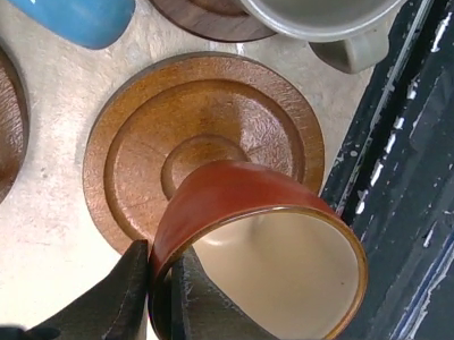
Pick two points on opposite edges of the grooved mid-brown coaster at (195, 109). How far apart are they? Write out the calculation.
Physical span ~ 10.1 cm
Edges: (82, 173), (308, 105)
Apparent span = sqrt((308 - 82)**2 + (173 - 105)**2) = 236 px
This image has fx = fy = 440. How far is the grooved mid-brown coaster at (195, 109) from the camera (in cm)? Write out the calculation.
Depth = focal length * physical span / apparent span = 440 * 10.1 / 236 = 18.8 cm
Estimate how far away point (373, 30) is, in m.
0.14
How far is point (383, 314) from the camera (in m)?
0.26
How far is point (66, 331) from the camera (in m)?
0.07
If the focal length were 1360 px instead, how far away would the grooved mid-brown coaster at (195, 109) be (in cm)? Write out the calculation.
Depth = focal length * physical span / apparent span = 1360 * 10.1 / 236 = 58.2 cm
